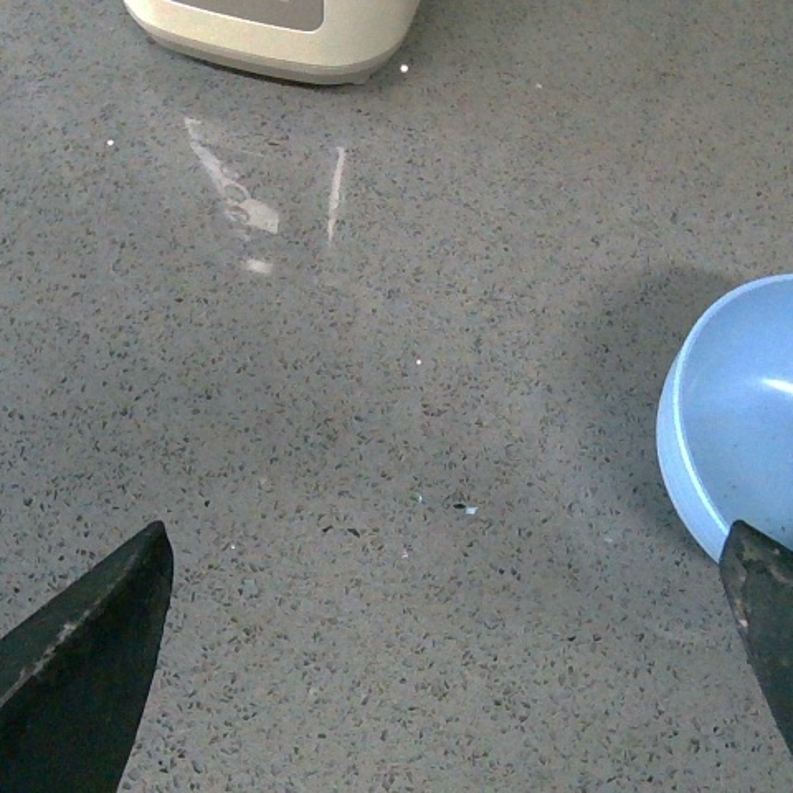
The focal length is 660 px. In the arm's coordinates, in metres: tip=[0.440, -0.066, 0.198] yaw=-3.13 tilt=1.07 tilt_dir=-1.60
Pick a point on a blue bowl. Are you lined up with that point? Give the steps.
Blue bowl: at (782, 428)
Where the gripper would land if it went straight down: (358, 691)
Error right in the picture ≈ 0.179 m
Error up in the picture ≈ 0.106 m
Picture right, in the arm's axes = (cos(yaw), sin(yaw)) = (cos(-3.13), sin(-3.13)) = (-1.000, -0.012)
Picture up, in the arm's axes = (-sin(yaw), cos(yaw)) = (0.012, -1.000)
Move = error right * picture right + error up * picture up = 0.179 * (-1.000, -0.012) + 0.106 * (0.012, -1.000) = (-0.178, -0.108) m
New position = tip + move = (0.440, -0.066) + (-0.178, -0.108) = (0.262, -0.174) m
Length of the move = sqrt((-0.178)^2 + (-0.108)^2) = 0.208 m
Lined up (within 0.02 m)? 0.208 >= 0.02, so no
